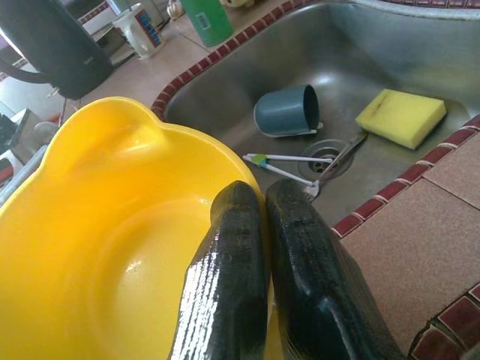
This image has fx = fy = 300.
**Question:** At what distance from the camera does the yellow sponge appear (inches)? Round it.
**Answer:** Approx. 16 inches.

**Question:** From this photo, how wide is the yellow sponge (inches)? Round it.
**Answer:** Approx. 4 inches.

